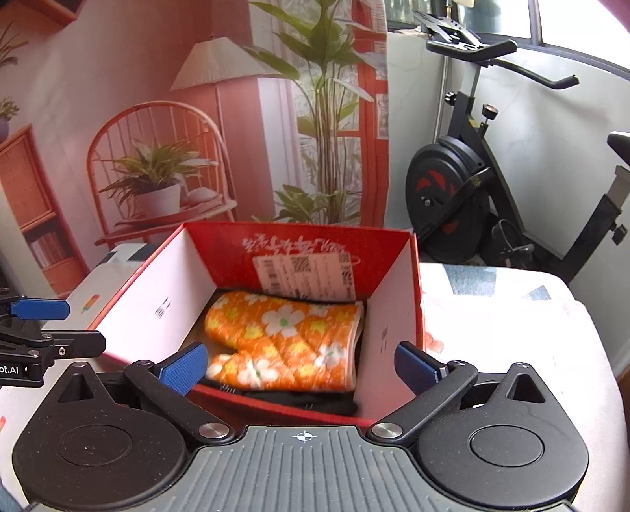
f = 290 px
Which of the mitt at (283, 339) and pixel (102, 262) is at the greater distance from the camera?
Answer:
pixel (102, 262)
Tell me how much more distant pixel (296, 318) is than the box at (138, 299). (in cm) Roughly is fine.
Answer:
approximately 7 centimeters
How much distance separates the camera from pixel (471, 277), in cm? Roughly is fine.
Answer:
approximately 44 centimeters
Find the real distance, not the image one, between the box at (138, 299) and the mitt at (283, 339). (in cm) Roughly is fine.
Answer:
approximately 18 centimeters
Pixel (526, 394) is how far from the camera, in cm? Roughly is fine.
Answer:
approximately 7 centimeters
